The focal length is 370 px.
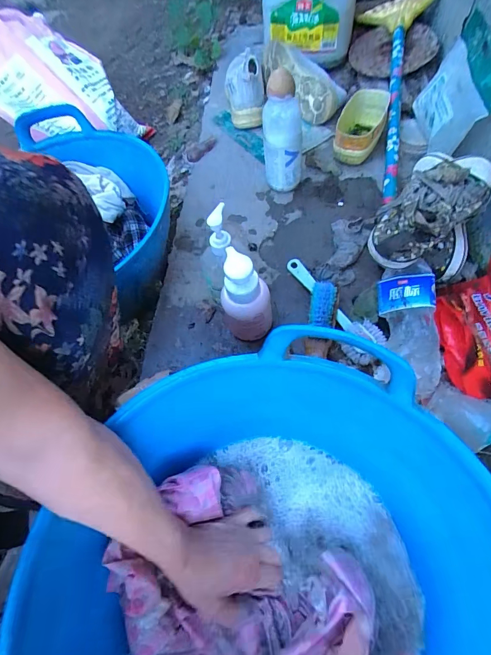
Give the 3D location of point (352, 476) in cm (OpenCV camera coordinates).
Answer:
(12.5, 17.3, 42.8)

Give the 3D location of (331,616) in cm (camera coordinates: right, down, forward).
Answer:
(7.3, 24.5, 31.1)

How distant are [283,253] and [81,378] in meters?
0.412

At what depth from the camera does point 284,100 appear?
577mm

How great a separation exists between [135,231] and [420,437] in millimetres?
589

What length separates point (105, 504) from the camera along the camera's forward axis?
280 mm

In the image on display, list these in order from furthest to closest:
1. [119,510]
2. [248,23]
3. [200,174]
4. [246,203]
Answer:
[248,23]
[200,174]
[246,203]
[119,510]

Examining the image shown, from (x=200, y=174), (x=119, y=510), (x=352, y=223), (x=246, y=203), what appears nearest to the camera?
(x=119, y=510)

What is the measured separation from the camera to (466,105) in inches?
23.15

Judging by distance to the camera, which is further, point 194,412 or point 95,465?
point 194,412

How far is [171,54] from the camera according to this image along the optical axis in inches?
41.97

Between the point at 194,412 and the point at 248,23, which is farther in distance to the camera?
the point at 248,23

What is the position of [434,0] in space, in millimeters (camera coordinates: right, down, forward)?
(420, -725, 813)

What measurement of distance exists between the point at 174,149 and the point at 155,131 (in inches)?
3.73

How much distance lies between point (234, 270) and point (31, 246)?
240mm

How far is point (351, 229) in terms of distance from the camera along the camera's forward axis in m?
0.634

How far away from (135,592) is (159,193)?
1.994 feet

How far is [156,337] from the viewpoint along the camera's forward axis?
60.3 cm

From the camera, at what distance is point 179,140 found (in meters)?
0.907

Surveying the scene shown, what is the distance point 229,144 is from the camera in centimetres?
79.5

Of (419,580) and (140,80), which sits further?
(140,80)

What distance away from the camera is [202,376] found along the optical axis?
1.206 ft

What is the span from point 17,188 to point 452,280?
573 millimetres
